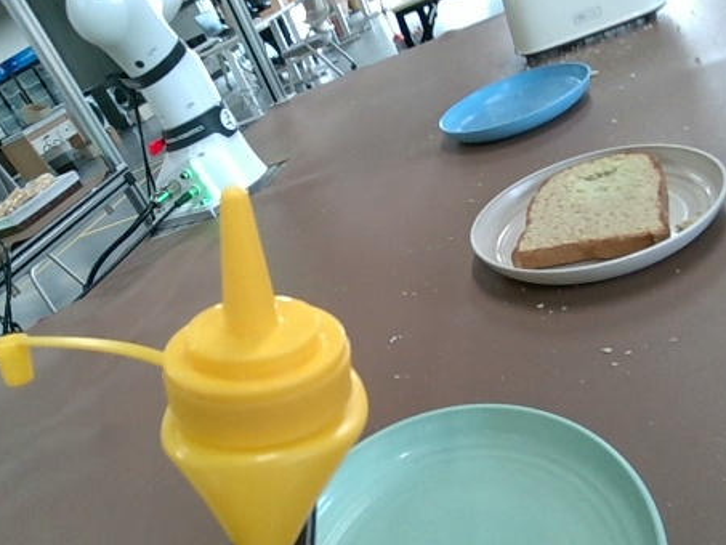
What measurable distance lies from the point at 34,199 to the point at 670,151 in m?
1.774

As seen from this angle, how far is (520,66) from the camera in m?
1.048

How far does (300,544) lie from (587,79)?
770mm

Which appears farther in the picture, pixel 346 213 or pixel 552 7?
pixel 552 7

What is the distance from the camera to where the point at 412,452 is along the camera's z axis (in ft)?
1.228

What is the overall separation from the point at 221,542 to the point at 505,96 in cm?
71.6

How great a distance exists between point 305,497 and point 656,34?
0.973 m

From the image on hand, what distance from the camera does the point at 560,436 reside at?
33.2 cm

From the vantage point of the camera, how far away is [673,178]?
52.7 cm

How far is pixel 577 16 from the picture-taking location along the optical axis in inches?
38.34

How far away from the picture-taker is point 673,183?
524mm

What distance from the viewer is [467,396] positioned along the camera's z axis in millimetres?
422

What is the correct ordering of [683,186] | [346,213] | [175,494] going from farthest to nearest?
1. [346,213]
2. [683,186]
3. [175,494]

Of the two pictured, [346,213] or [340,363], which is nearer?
[340,363]

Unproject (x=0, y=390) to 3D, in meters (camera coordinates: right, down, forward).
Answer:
(-0.465, 0.151, 0.759)

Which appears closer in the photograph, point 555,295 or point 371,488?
point 371,488

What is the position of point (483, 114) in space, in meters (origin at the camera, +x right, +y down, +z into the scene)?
(0.165, -0.217, 0.878)

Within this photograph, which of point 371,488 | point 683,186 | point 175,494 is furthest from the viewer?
point 683,186

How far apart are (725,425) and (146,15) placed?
923mm

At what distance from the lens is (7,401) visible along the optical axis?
0.723 metres

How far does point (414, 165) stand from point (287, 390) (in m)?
0.762

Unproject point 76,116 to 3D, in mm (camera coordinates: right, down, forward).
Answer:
(-904, -492, 1921)

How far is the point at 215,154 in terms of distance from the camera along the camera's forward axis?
1.027 meters
